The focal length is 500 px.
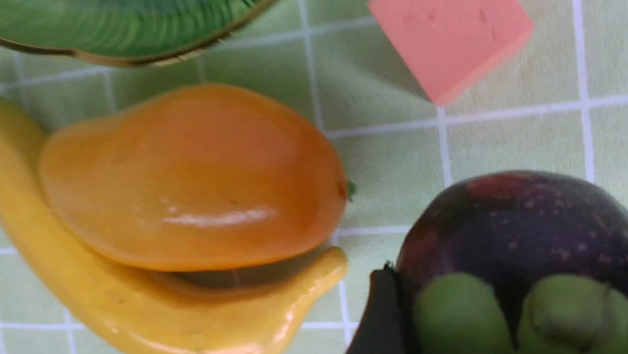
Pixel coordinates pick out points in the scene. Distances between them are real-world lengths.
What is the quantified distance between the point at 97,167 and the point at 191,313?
68 millimetres

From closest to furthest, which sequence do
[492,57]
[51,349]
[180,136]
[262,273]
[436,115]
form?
[492,57], [180,136], [436,115], [262,273], [51,349]

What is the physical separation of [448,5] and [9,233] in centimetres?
20.3

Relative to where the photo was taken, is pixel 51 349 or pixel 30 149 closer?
pixel 30 149

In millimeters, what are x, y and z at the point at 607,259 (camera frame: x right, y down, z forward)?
(50, 14, 84)

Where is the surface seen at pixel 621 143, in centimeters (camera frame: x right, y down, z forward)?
(10.6, -1.1, 16.9)

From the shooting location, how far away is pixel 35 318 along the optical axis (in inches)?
10.68

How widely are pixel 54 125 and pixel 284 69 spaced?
0.124 meters

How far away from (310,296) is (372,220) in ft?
0.130

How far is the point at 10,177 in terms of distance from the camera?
0.725ft

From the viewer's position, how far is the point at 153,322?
0.205 m

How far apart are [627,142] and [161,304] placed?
0.608ft

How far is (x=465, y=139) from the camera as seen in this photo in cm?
18.6

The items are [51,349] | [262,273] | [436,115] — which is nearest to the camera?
[436,115]

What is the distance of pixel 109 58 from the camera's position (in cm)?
18.8

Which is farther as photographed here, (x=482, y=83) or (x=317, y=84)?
(x=317, y=84)

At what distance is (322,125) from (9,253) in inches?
7.41

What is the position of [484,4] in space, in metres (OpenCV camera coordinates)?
(0.050, -0.050, 0.145)

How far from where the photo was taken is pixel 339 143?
0.203 m

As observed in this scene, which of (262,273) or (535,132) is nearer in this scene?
(535,132)

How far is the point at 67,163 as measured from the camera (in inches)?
7.51

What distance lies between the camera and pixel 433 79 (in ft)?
0.504

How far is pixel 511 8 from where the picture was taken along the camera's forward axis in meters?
0.143
